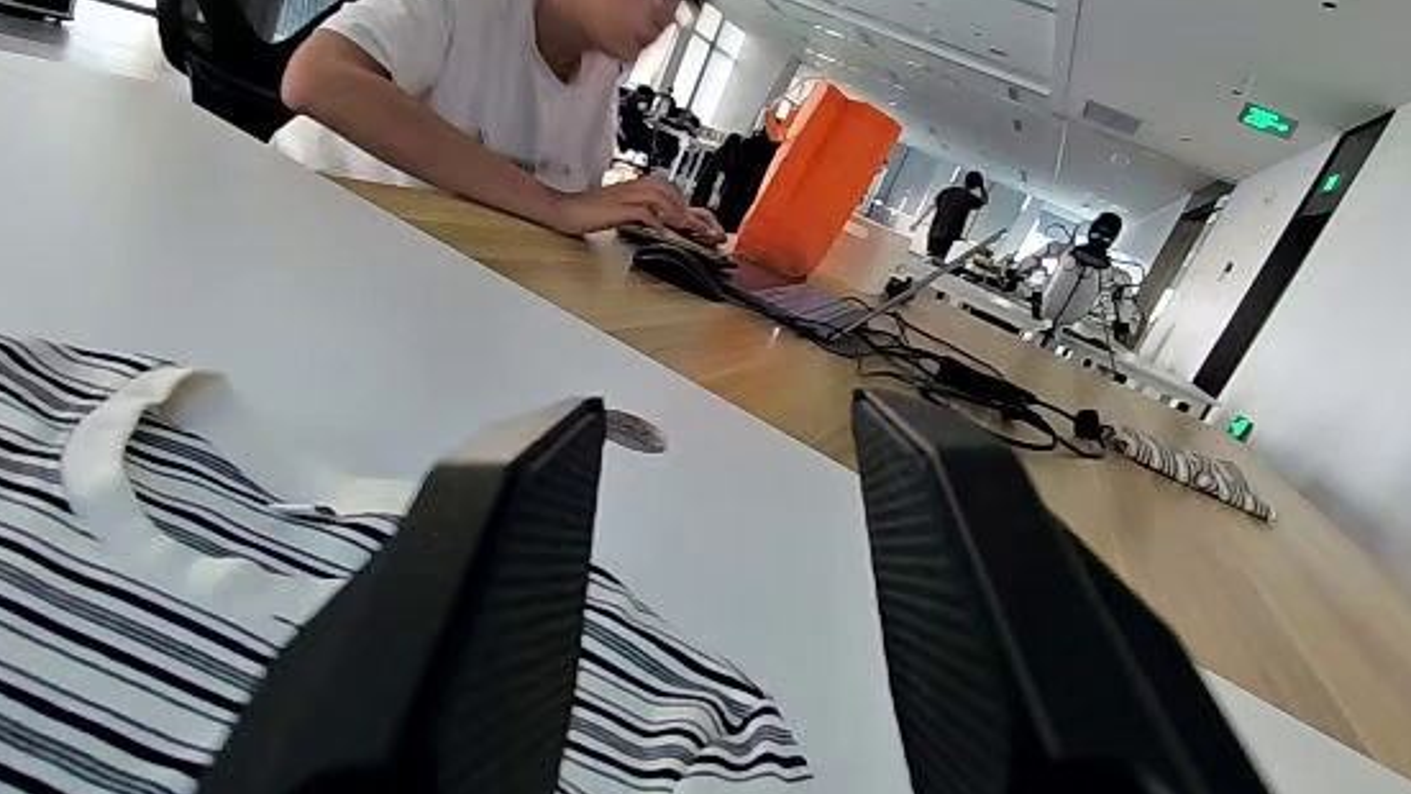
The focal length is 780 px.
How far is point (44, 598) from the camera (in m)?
0.175
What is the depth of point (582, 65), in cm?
91.8
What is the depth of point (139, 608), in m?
0.183
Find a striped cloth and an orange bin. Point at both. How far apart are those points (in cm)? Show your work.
Striped cloth: at (108, 644), depth ≈ 17.2 cm
Orange bin: at (836, 144), depth ≈ 102.1 cm
Offset across the image ≈ 39.0 cm
Depth offset = 102.1 − 17.2 = 84.9 cm
Total distance = √(offset across the image² + depth offset²) = √(39.0² + 84.9²) = 93.4 cm
